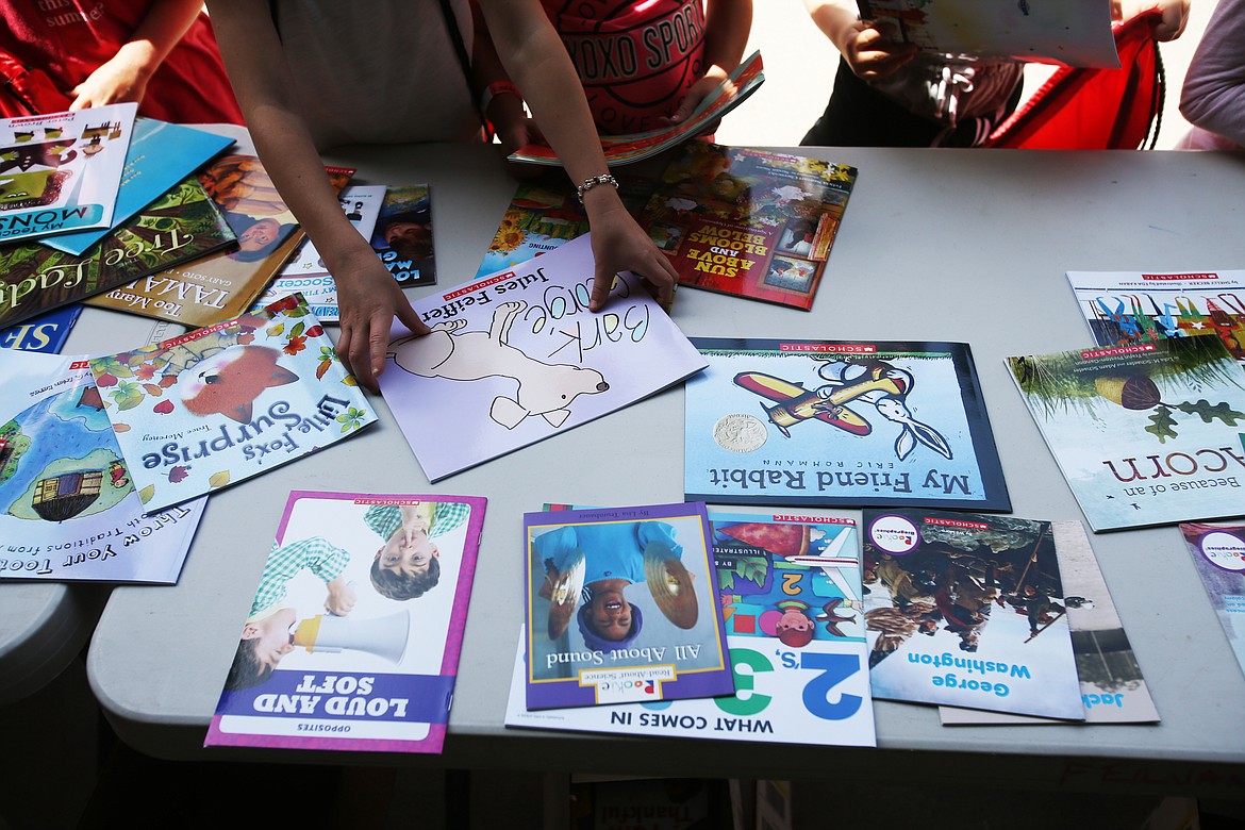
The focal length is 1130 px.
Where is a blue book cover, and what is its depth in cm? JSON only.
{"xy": [841, 425], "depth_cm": 86.5}
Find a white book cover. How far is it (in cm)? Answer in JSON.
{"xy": [527, 359], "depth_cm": 91.6}
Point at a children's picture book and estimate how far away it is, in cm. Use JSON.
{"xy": [764, 644], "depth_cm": 74.5}
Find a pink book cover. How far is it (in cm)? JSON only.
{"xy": [353, 625], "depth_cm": 76.1}
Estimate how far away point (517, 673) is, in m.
0.738
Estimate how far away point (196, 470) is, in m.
0.848
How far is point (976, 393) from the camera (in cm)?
88.1
